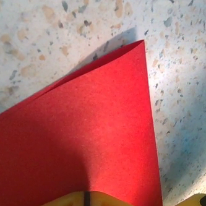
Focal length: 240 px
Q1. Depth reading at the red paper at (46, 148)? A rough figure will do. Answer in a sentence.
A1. The camera sees the red paper at (46, 148) at a depth of 3 in.

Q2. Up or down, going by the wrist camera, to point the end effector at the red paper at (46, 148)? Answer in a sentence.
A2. To point straight at the red paper at (46, 148), the robot's hand shifts in its camera picture up.

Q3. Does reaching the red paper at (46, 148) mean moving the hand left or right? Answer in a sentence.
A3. The side of the gripper that the red paper at (46, 148) is on is the left.

